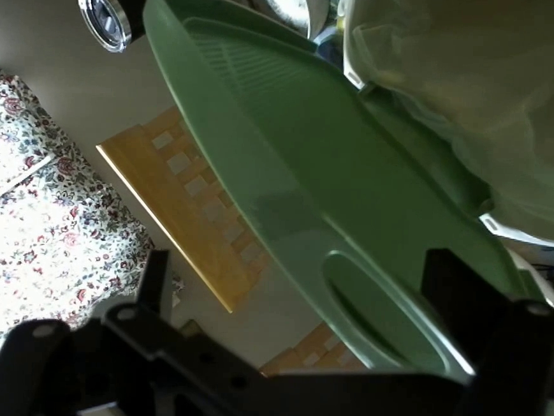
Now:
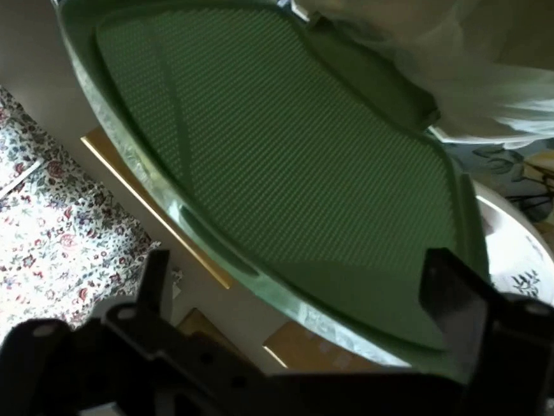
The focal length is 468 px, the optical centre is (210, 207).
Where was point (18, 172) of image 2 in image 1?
[27, 165]
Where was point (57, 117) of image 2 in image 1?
[72, 113]
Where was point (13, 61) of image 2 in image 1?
[33, 52]
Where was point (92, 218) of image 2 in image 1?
[97, 219]
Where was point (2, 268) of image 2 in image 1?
[3, 261]
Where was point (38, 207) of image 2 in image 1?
[44, 203]
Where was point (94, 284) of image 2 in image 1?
[93, 286]
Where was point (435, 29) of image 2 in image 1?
[504, 121]
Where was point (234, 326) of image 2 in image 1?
[230, 342]
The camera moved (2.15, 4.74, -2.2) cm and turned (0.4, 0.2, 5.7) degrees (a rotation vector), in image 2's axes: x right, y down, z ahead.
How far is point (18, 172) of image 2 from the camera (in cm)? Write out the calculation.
Same point in image 1: (27, 165)
Lens distortion: small
With the camera's turn undone = (27, 165) rotated by (-0.4, -0.2, -5.7) degrees = (22, 187)
Shift in y = 187 - 172 = 15 px
Pixels from centre = 187 - 207 = -20 px
Depth = (focal length × move down - pixels from centre × move ahead) / shift = (468 × 4.74 - (-20) × (-2.2)) / 15 = (2218.32 - 44) / 15 = 2174.32 / 15 = 145.0 cm
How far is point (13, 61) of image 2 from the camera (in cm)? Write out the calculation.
Same point in image 1: (33, 52)
Lens distortion: small
With the camera's turn undone = (33, 52) rotated by (-0.4, -0.2, -5.7) degrees = (17, 74)
Shift in y = 74 - 61 = 13 px
Pixels from centre = 74 - 207 = -133 px
Depth = (focal length × move down - pixels from centre × move ahead) / shift = (468 × 4.74 - (-133) × (-2.2)) / 13 = (2218.32 - 292.6) / 13 = 1925.72 / 13 = 148.1 cm
